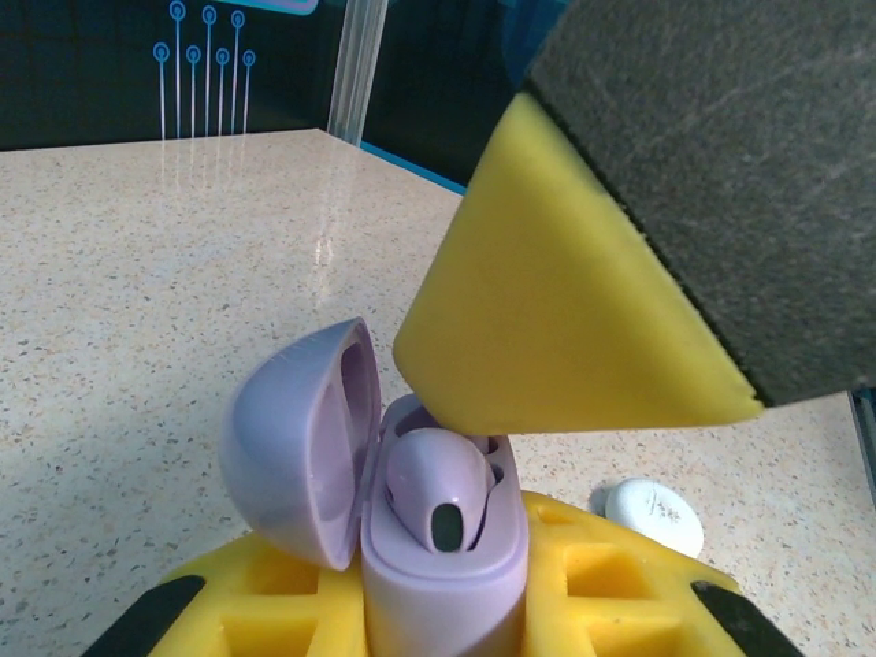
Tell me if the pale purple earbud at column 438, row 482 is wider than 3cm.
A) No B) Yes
A
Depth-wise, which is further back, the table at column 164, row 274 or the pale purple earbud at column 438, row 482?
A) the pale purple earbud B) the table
B
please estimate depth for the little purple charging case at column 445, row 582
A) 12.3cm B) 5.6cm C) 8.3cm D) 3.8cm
B
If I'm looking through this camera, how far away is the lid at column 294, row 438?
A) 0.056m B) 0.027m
A
